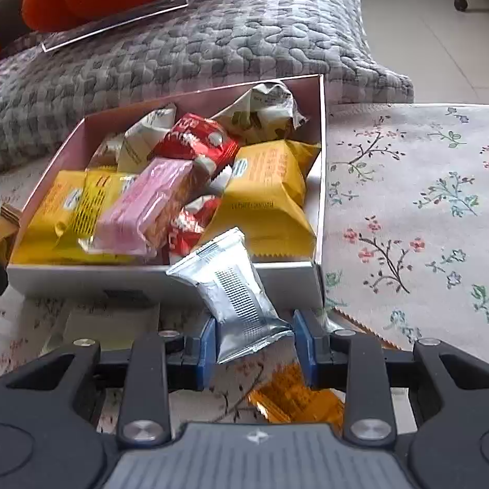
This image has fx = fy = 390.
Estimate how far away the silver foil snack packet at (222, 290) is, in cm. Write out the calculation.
True size ~ 4.5 cm
Endpoints: (200, 245), (254, 352)
Size in pixels = sqrt((254 - 200)**2 + (352 - 245)**2) = 120 px
Distance from the camera = focal length * true size / size in pixels = 390 * 4.5 / 120 = 14.6 cm
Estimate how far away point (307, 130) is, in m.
0.307
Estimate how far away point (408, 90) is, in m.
0.342
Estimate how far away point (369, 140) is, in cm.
31.3
